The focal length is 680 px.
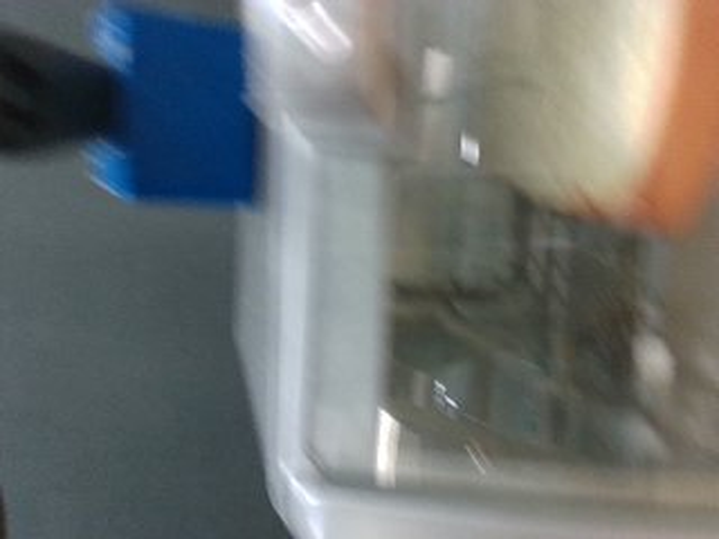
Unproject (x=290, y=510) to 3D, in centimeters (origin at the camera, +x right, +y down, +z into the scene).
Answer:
(-1.9, 5.9, 16.7)

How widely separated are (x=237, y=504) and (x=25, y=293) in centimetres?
27.0

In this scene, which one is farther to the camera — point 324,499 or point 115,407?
point 115,407

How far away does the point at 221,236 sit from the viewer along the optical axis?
538mm

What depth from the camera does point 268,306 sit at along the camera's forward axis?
20.1 centimetres

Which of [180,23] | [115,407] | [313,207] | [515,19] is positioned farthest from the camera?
[115,407]

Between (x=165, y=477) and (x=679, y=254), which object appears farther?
(x=165, y=477)

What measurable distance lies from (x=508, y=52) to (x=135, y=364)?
1.412 feet

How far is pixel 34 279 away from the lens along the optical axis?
531 mm

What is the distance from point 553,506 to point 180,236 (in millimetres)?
425

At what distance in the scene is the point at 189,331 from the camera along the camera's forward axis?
0.57 metres

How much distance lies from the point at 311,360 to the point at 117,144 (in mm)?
82

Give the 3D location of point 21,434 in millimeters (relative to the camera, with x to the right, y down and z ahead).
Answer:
(-292, 139, 578)

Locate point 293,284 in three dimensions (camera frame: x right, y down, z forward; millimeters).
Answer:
(-19, 4, 164)

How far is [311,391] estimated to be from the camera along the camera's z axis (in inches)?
6.46

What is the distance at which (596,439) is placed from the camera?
0.19 meters

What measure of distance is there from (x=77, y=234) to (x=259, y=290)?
1.139 ft

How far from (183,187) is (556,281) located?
22.4 centimetres

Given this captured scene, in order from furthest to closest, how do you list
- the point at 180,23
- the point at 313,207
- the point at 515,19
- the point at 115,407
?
the point at 115,407 → the point at 515,19 → the point at 180,23 → the point at 313,207

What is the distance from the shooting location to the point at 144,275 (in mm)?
542

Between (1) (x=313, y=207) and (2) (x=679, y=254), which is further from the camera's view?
(2) (x=679, y=254)

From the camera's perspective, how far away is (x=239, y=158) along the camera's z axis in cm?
20.1

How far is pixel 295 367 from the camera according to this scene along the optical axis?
0.17 metres
